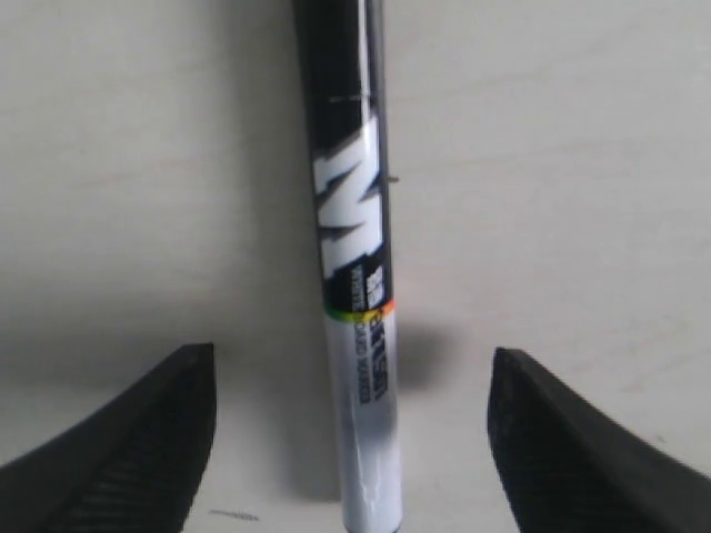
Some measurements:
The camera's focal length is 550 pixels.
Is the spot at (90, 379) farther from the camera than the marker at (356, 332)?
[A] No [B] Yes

[B] Yes

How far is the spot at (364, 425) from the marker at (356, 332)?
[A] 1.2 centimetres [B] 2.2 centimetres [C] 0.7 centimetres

[B] 2.2 centimetres

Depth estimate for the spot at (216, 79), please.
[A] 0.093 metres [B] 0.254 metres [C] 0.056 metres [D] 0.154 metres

[A] 0.093 metres

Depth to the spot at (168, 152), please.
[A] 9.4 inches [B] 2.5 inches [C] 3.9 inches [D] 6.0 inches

[C] 3.9 inches

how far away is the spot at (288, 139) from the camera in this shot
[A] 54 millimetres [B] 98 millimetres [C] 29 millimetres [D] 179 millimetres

[B] 98 millimetres

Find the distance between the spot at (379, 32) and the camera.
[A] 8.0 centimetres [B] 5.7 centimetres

[A] 8.0 centimetres

